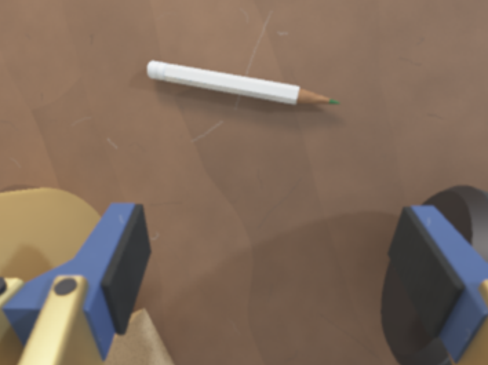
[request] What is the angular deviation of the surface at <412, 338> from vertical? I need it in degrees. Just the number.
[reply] 0
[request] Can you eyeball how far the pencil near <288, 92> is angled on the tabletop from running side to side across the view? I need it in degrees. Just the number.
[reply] 11
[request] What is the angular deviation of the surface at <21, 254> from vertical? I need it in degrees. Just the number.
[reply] 1
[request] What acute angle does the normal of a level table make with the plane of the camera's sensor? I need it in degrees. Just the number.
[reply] 78
